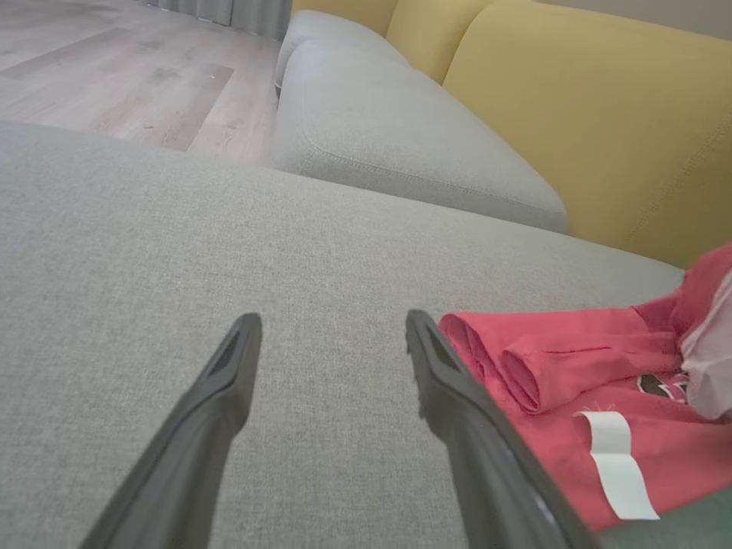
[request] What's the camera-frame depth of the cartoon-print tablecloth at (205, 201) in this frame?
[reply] I can't tell, because I don't see any cartoon-print tablecloth.
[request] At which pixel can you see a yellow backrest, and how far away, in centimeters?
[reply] (606, 115), 78.6 cm
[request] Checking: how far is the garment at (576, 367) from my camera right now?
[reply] roughly 23.3 cm
